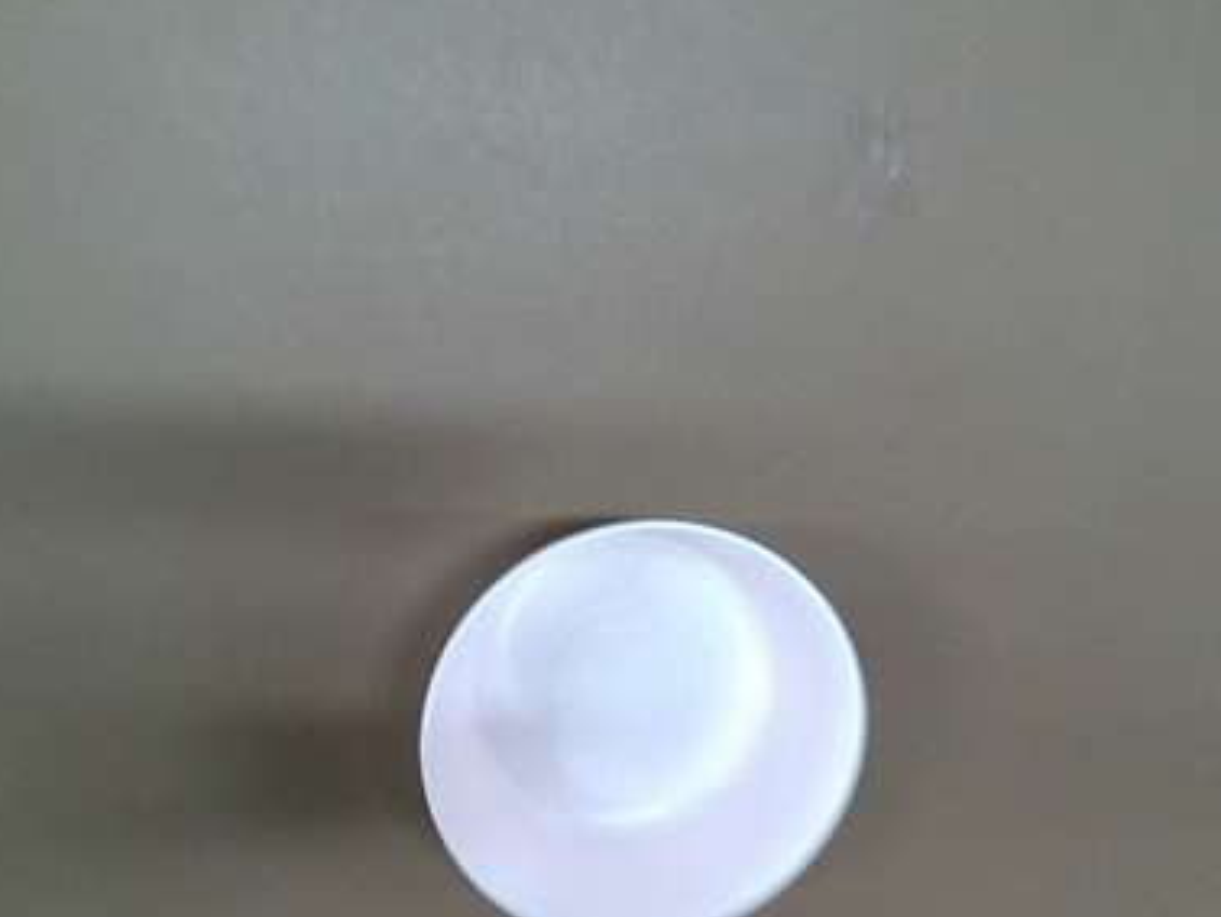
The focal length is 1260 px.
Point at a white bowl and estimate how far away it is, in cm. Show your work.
Position in the image: (646, 701)
Edges: (422, 733), (863, 733)
Apparent size = 863 - 422 = 441 px
Physical size ≈ 12.7 cm
Depth = focal length × physical size / apparent size = 1260 × 12.7 / 441 = 36.3 cm
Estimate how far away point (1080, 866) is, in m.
0.424
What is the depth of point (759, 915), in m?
0.407
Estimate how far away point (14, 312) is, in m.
0.323
